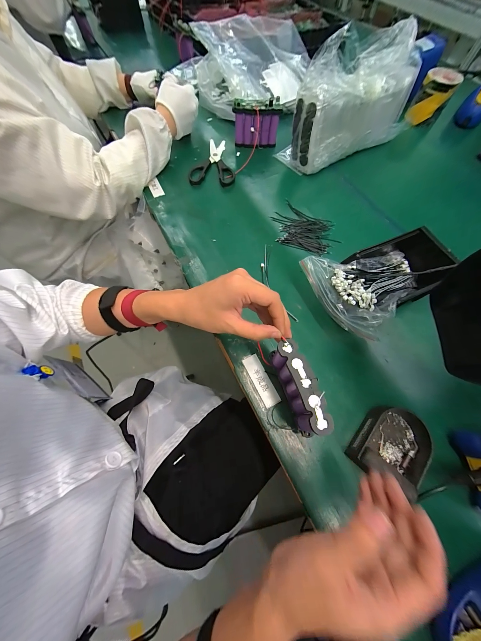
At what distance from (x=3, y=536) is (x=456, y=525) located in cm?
51.0

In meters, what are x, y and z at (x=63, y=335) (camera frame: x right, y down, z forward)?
(-0.254, 0.021, 0.302)

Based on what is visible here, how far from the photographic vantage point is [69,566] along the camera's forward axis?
0.171 meters

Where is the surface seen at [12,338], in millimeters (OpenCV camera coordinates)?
(-267, 21, 245)

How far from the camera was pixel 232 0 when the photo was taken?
80.2 cm

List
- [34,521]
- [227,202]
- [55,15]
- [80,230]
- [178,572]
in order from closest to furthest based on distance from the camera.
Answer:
1. [34,521]
2. [178,572]
3. [227,202]
4. [80,230]
5. [55,15]

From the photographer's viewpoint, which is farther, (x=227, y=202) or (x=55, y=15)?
(x=55, y=15)

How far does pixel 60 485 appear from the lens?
20.2cm

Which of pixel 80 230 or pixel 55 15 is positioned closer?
pixel 80 230

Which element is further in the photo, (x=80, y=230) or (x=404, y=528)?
(x=80, y=230)

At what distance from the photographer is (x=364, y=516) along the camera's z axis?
175 mm

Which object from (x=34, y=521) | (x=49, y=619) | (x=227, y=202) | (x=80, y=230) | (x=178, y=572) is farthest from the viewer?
(x=80, y=230)

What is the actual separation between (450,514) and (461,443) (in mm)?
102

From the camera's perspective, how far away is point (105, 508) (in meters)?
0.211

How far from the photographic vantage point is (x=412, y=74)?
0.482 metres

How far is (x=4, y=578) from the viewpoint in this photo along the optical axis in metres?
0.152

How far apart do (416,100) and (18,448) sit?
3.651 feet

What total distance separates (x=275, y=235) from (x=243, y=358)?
0.277 m

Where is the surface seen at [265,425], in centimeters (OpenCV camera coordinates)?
(3.7, 15.4, 30.6)

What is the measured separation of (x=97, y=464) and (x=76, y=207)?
474 millimetres

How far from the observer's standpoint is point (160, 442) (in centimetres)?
38.2

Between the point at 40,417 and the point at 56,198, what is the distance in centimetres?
41.4

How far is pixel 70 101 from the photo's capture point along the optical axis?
0.538 metres
